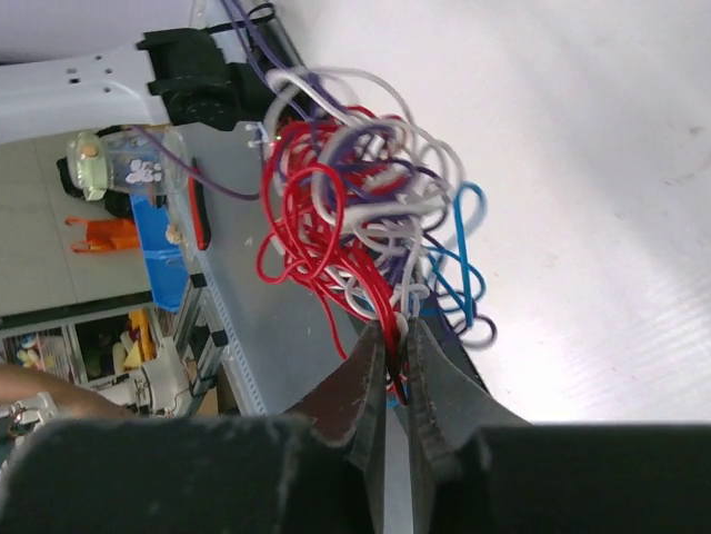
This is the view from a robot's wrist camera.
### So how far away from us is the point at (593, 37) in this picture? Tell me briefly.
The estimated depth of the point at (593, 37) from the camera is 0.272 metres.

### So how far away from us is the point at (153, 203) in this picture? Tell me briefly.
The estimated depth of the point at (153, 203) from the camera is 1.078 metres.

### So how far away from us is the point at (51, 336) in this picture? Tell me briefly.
The estimated depth of the point at (51, 336) from the camera is 2.542 metres.

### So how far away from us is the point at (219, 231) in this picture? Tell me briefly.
The estimated depth of the point at (219, 231) from the camera is 0.822 metres.

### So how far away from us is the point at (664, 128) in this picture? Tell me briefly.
The estimated depth of the point at (664, 128) from the camera is 0.248 metres.

